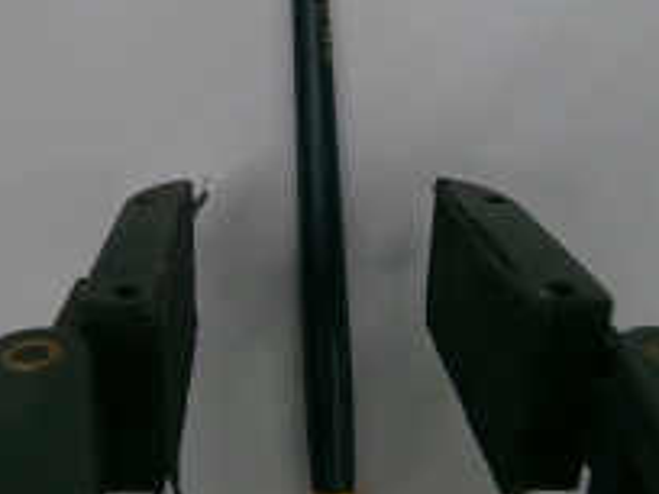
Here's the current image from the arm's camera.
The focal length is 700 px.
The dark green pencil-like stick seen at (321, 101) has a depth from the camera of 12 cm.
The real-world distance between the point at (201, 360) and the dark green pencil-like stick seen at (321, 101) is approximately 5 cm.
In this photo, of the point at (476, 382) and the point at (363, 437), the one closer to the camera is the point at (476, 382).
